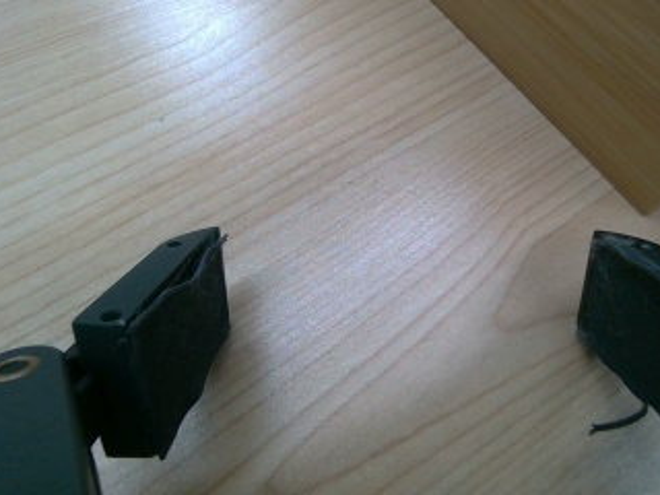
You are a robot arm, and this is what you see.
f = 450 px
closest between the box at pixel (644, 83) and the spot at (613, 238):
The spot at (613, 238).
the spot at (324, 186) distance to camera:
120mm.
range delta the spot at (236, 23) minus the spot at (44, 234):
31mm.
measured depth of the spot at (578, 50):
114mm.
the spot at (306, 141) camera depth:
127mm.
the spot at (7, 310) distance from lens:
110mm.
